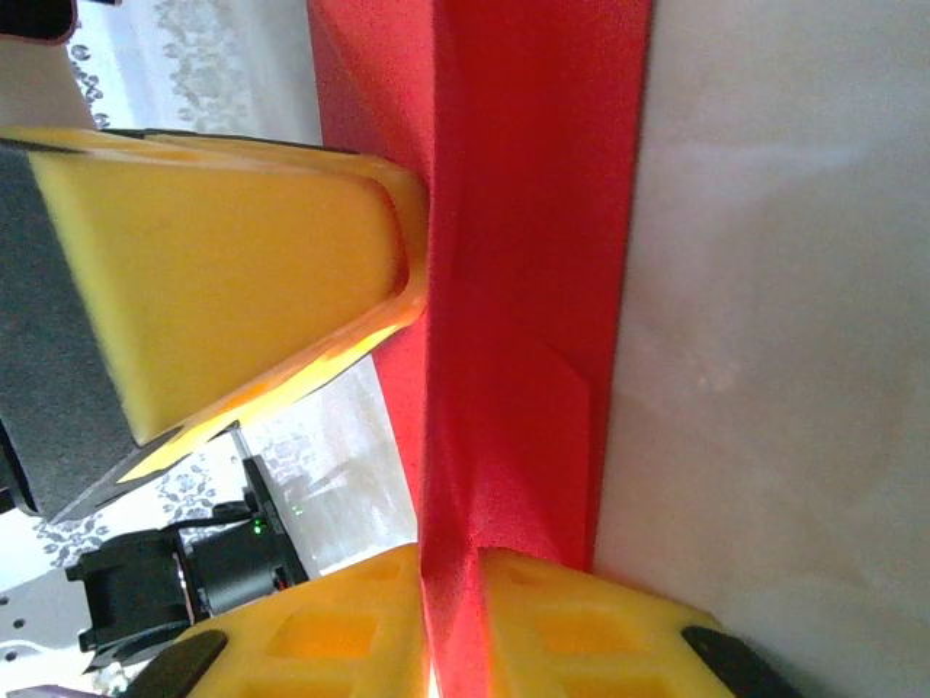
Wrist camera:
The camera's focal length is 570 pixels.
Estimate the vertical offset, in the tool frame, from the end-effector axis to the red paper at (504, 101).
up: 7.0cm

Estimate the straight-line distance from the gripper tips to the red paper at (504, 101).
7.0cm

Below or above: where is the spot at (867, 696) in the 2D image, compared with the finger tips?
below

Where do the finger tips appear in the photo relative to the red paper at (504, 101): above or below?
below

